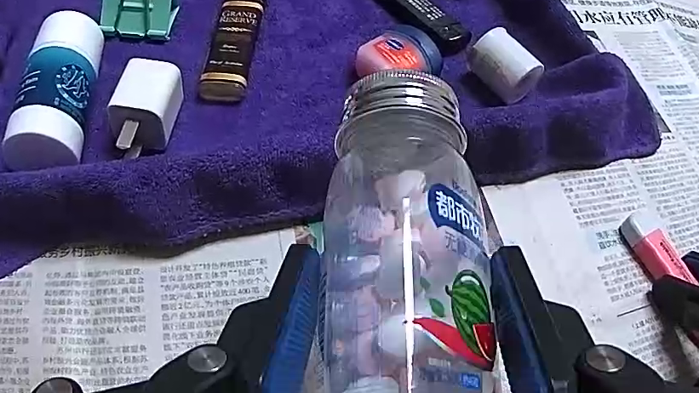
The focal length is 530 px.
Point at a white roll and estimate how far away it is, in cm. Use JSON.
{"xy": [504, 64], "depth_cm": 26.1}
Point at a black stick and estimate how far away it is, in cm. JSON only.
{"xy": [413, 7], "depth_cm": 29.5}
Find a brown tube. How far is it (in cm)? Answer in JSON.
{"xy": [234, 55], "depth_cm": 24.2}
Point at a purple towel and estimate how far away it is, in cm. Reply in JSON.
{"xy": [277, 166], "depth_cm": 18.8}
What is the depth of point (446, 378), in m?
0.079
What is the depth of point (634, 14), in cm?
38.3
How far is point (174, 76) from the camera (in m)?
0.208
